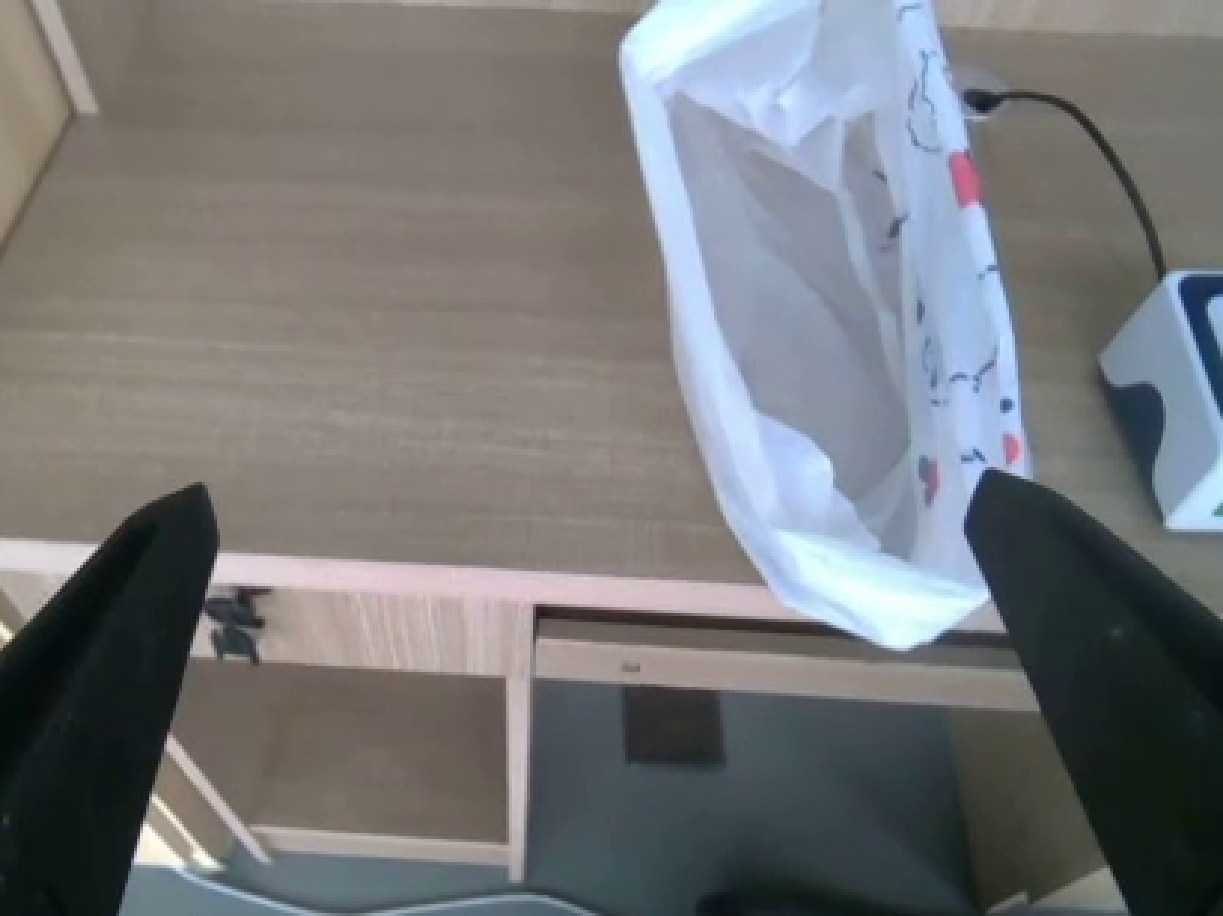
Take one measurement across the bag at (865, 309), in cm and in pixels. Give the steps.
Physical size ≈ 13.2 cm
Edges: (675, 346), (1005, 283)
Size in the image = √((1005 − 675)² + (346 − 283)²) = 336 px
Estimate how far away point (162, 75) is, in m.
0.657
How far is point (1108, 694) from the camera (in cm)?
9.8
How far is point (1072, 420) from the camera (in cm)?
50.1
